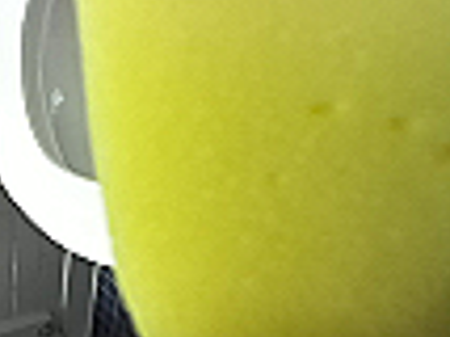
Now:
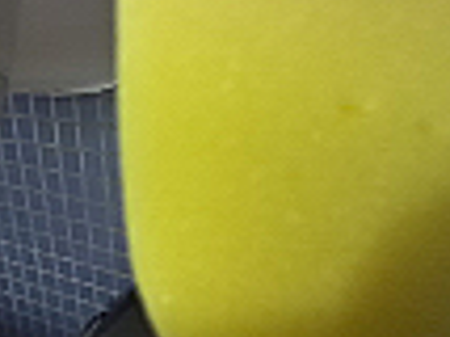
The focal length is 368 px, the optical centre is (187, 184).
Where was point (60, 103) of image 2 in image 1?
hidden
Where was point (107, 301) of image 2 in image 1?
out of view
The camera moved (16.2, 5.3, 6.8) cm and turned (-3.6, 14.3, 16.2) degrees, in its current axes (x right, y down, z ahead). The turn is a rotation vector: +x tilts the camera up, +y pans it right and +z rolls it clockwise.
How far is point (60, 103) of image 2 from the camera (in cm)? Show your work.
Match in image 1: hidden, so can't triangulate
Estimated depth ≈ 67.8 cm
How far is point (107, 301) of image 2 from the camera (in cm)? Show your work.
Match in image 1: out of view, so can't triangulate
Estimated depth ≈ 82.2 cm
